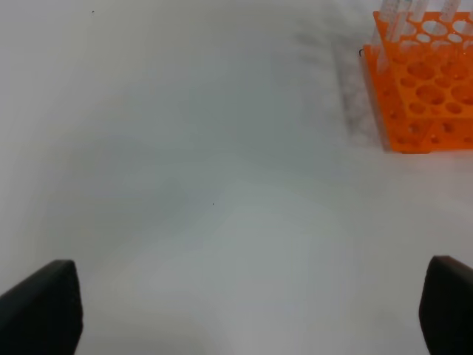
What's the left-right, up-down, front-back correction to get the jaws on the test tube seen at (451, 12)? Right: 197 millimeters, up: 54 millimeters and forward: 351 millimeters
